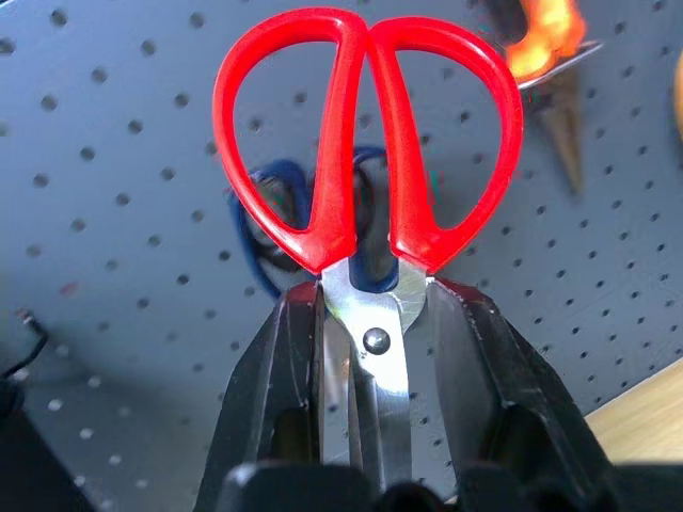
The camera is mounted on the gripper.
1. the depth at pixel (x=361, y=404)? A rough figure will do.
0.09 metres
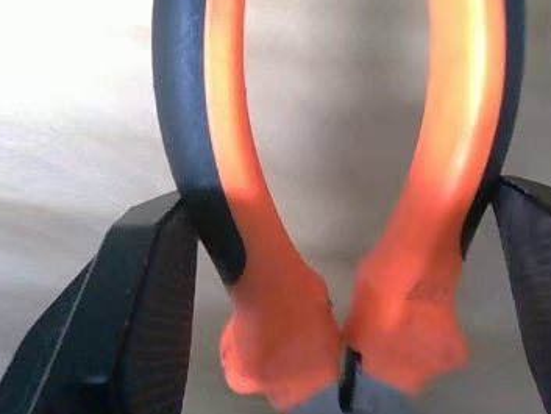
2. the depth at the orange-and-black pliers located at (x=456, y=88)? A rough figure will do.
0.09 metres
